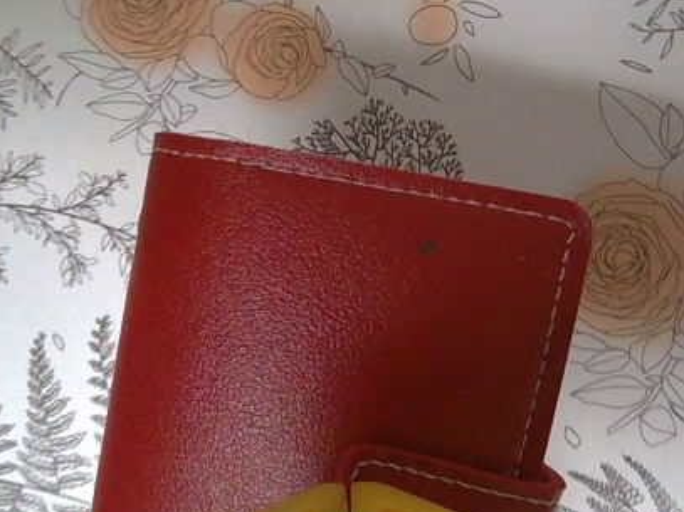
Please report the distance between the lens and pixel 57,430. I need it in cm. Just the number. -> 18.2
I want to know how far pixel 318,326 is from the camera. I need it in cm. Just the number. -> 10.4
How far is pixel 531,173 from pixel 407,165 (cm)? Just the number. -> 3.2
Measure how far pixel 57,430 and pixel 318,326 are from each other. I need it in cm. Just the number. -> 11.5
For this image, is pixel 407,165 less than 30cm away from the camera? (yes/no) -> yes
